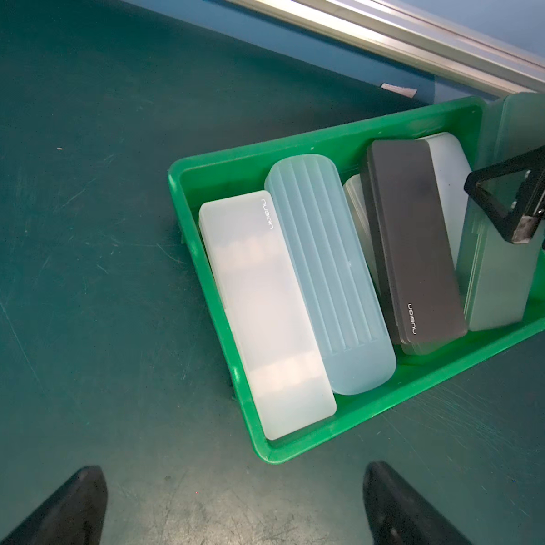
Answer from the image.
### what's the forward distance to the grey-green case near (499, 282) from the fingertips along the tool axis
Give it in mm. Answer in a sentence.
The remaining forward travel before the fingers are even with the grey-green case near (499, 282) is 205mm.

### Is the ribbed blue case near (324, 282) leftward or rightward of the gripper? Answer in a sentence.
The ribbed blue case near (324, 282) is positioned to the gripper's right.

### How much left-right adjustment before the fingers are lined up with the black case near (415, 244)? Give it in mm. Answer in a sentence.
Measured left/right from the fingertips, the black case near (415, 244) sits 177mm right.

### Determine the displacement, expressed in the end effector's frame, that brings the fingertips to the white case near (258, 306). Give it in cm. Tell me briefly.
Move the gripper 1.8cm right, 4.6cm down and 15.8cm forward.

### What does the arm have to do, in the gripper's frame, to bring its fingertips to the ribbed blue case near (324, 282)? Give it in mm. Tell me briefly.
Move 80mm right, 40mm down and 188mm forward.

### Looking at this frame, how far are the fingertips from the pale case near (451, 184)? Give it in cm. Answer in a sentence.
The Euclidean distance from the gripper fingertips to the pale case near (451, 184) is 36.9cm.

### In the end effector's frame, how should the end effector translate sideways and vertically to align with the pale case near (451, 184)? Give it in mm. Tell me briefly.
It's 236mm right and 26mm up in the gripper's frame.

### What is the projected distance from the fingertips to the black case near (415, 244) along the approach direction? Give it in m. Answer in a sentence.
The axial distance from the jaws to the black case near (415, 244) is 0.225m.

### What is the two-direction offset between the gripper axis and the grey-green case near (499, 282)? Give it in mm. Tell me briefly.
Shift 258mm right and 48mm down.

